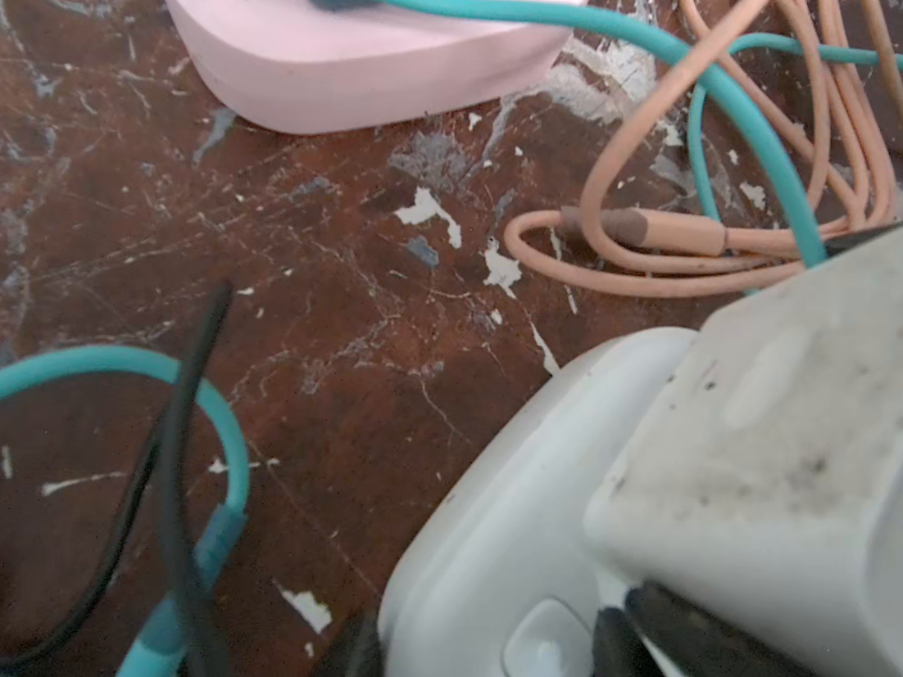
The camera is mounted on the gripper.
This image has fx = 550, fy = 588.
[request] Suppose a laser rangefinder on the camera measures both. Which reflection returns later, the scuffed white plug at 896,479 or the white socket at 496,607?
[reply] the white socket
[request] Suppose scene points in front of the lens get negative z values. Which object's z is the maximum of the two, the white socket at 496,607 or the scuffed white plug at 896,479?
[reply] the scuffed white plug
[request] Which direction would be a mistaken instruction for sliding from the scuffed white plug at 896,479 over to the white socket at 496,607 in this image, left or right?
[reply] right
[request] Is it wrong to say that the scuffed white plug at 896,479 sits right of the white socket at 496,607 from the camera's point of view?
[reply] no
